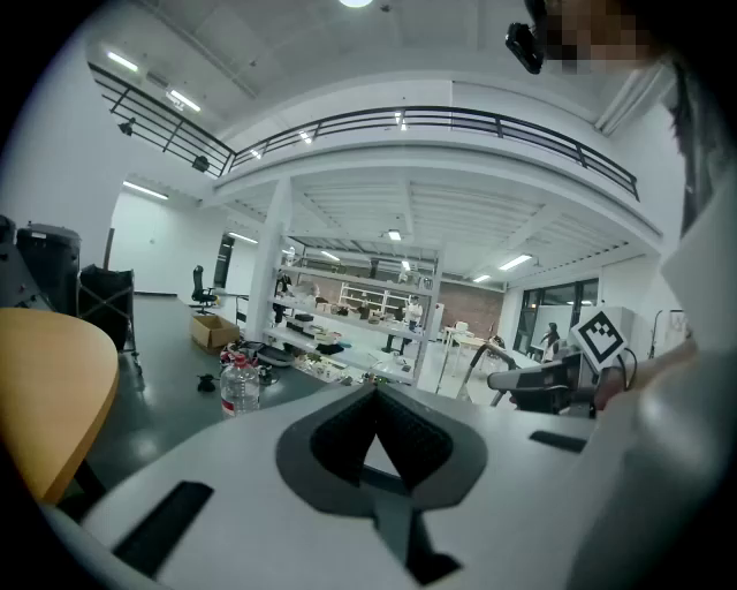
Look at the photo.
The difference in camera distance, the spot at <250, 246> minus the spot at <488, 188>, is 4.32 m.
In camera coordinates, the spot at <274, 257> has a depth of 2.02 m.
From the look of it, the spot at <432, 142> is 1.34 m from the camera.
In this image, the depth of the spot at <225, 202> is roughly 2.79 m.
The picture puts the spot at <400, 195> at a depth of 2.45 m.
